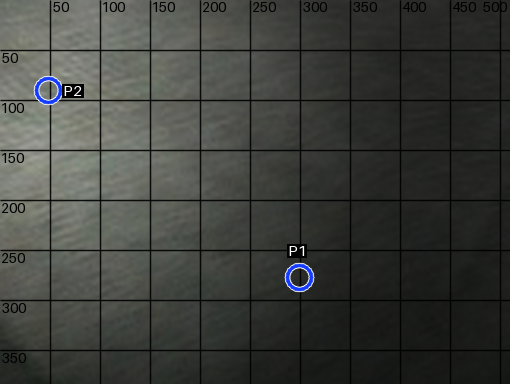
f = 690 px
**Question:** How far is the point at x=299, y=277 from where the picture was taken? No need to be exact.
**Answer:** Close to 9 cm.

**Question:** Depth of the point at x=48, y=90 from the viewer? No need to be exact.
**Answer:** Estimated at 9 cm.

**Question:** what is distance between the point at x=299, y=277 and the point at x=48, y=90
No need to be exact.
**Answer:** That's roughly 4 cm.

